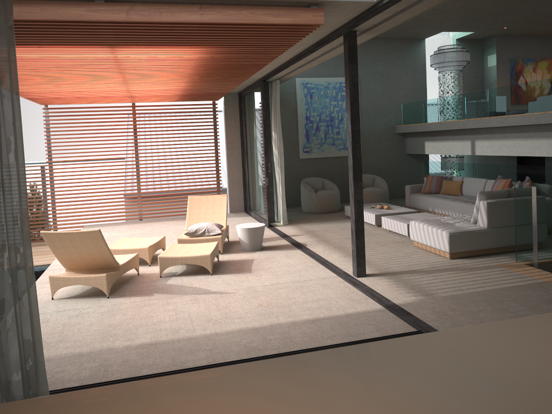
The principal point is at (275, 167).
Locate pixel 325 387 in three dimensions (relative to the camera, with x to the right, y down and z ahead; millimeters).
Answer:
(155, 692, 1492)

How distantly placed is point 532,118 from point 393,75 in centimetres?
501

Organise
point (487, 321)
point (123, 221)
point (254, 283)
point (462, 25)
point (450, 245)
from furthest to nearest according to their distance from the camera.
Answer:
point (123, 221) → point (462, 25) → point (450, 245) → point (254, 283) → point (487, 321)

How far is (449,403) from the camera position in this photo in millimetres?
1372

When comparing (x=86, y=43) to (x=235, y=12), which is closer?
(x=235, y=12)

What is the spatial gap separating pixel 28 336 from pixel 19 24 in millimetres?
2525

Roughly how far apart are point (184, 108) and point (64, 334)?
25.1 ft

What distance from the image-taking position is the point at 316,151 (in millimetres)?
12286

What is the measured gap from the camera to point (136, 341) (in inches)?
166

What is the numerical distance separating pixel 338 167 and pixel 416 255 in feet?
19.6

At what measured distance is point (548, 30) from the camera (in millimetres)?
12736

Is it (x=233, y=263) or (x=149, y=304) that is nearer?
(x=149, y=304)

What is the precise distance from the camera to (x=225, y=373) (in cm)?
162

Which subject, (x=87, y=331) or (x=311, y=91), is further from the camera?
(x=311, y=91)

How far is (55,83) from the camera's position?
739 centimetres

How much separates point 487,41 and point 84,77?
10967 mm

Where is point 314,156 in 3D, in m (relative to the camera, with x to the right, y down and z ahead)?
(0.99, -0.28, 12.28)

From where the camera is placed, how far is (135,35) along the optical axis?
4565mm

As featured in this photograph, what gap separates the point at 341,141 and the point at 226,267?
6628mm

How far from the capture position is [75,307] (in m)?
5.21

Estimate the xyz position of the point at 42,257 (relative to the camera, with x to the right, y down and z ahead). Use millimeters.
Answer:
(-4503, 1746, 9201)

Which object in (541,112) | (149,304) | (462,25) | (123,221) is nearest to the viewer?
(149,304)

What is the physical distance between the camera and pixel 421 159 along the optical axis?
13.1m
